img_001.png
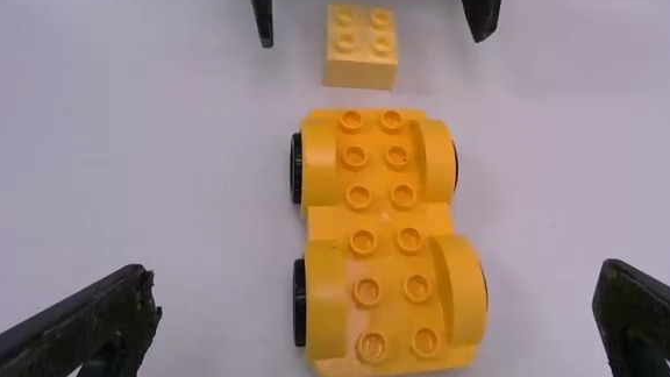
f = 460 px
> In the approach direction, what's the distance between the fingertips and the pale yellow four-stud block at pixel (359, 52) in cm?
12.7 cm
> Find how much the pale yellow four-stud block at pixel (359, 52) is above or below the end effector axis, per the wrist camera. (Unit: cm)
up by 1.2 cm
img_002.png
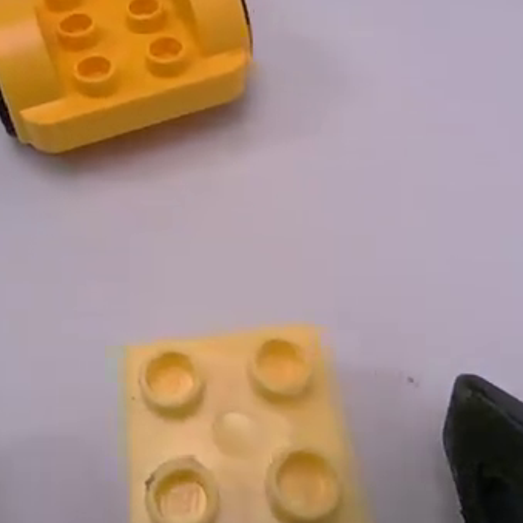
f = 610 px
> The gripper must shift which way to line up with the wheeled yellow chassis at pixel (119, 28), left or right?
left
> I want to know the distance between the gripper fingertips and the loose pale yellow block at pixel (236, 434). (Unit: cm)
1.0 cm
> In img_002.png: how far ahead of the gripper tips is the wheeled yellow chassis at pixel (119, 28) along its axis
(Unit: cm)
7.5 cm
